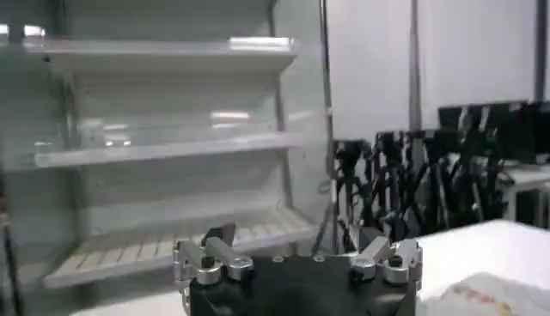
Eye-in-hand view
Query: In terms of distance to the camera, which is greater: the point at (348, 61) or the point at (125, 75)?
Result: That would be the point at (348, 61).
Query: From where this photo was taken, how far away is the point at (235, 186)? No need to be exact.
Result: Depth: 5 ft.
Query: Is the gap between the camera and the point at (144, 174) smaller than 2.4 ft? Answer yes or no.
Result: No.
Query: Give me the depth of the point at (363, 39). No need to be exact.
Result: That's 6 ft.
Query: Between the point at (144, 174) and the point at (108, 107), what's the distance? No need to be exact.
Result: About 1 ft apart.
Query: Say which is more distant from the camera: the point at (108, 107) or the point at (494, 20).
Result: I'd go with the point at (494, 20).
